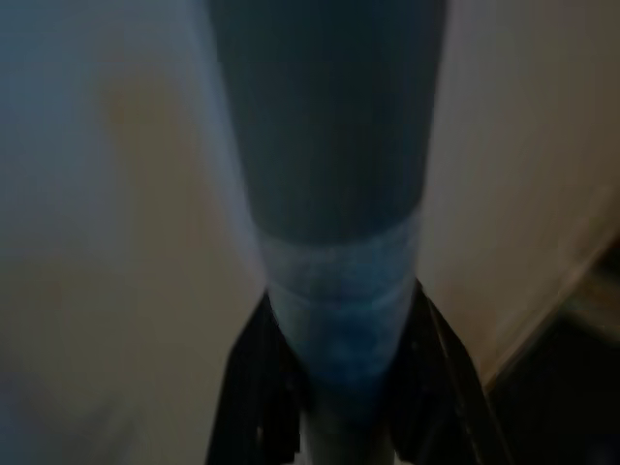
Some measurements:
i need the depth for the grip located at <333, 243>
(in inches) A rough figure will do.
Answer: Looks like 2 in.
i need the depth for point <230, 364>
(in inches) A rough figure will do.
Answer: Looks like 3 in.
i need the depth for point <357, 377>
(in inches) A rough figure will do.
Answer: Looks like 3 in.
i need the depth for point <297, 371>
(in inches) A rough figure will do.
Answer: Looks like 3 in.
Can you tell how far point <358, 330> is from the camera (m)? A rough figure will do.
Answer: Maybe 0.06 m.
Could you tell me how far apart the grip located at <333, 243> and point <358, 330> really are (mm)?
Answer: 17 mm or so.
